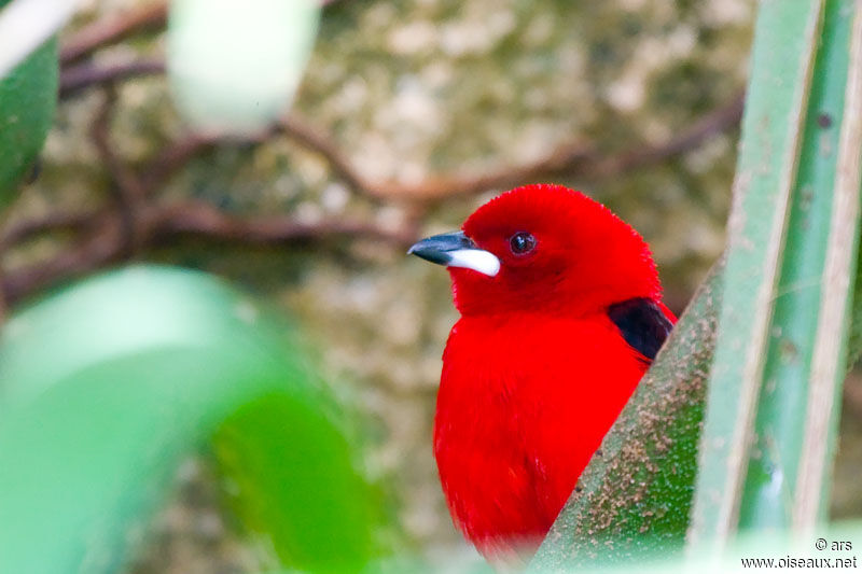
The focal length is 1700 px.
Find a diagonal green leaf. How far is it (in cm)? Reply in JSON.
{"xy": [644, 457], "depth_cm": 43.4}
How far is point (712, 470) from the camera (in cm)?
36.8
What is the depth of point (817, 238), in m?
0.383
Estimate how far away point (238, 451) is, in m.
0.370
